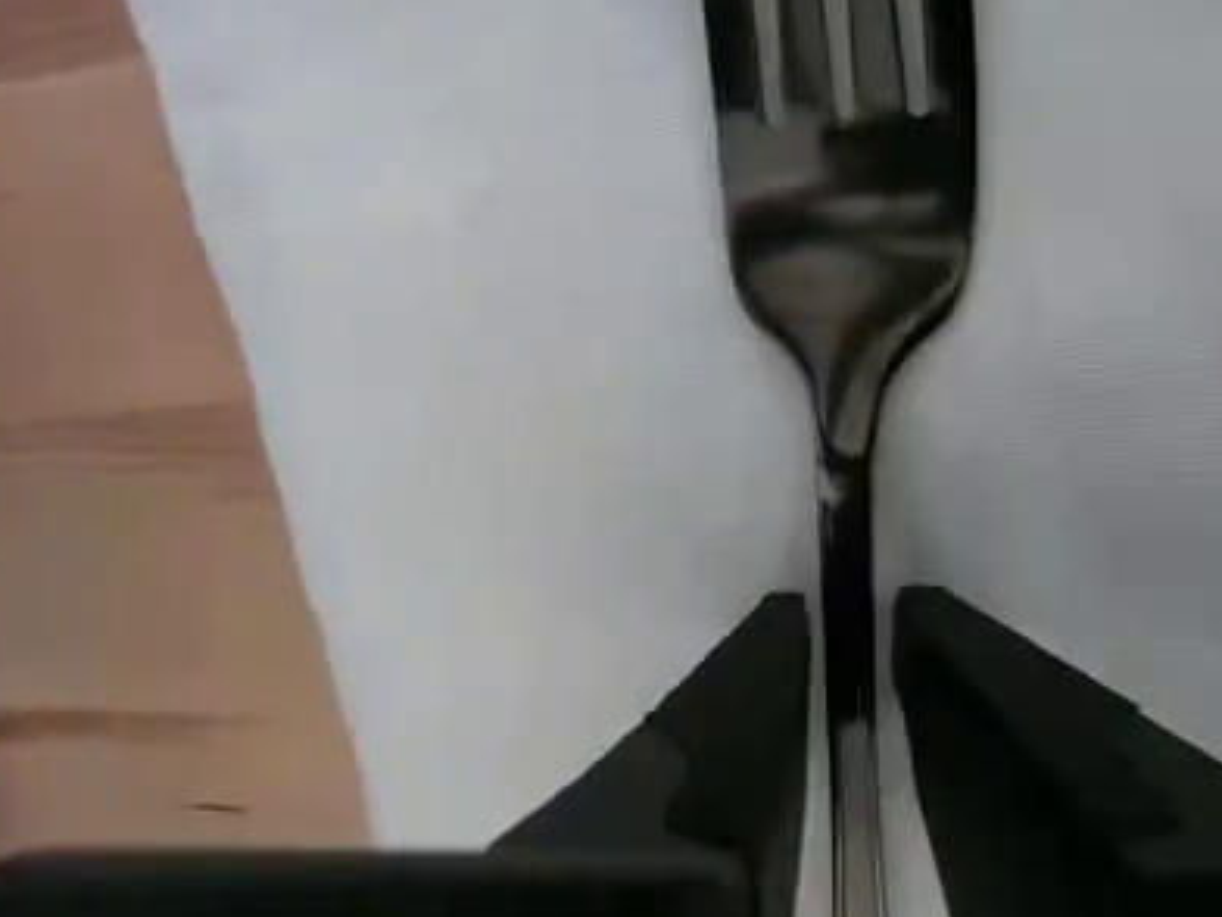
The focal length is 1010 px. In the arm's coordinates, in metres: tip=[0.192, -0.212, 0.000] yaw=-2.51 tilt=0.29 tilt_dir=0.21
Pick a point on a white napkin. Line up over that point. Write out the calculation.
White napkin: pixel (1173, 478)
Where the gripper would land: (866, 613)
Offset right in the image ≈ 0.030 m
Offset up in the image ≈ 0.019 m
Image right, in the arm's axes = (cos(yaw), sin(yaw)) = (cos(-2.51), sin(-2.51)) = (-0.807, -0.590)
Image up, in the arm's axes = (-sin(yaw), cos(yaw)) = (0.590, -0.807)
Move = offset right × image right + offset up × image up = 0.030 × (-0.807, -0.590) + 0.019 × (0.590, -0.807) = (-0.013, -0.033) m
Goal = tip + move = (0.192, -0.212) + (-0.013, -0.033) = (0.179, -0.245) m
Length of the move = √((-0.013)² + (-0.033)²) = 0.035 m
Lined up before the move (within 0.02 m)? 0.035 ≥ 0.02, so no
